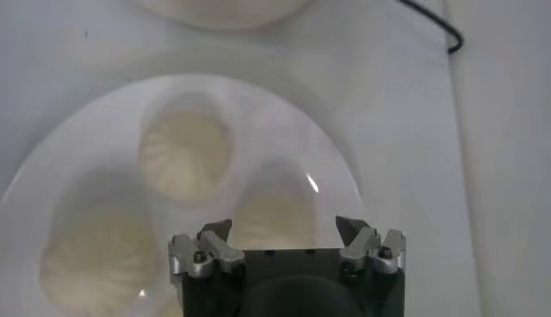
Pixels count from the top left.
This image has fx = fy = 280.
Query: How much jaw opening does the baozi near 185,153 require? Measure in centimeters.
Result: 8.4
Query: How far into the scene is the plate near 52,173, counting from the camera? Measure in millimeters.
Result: 230
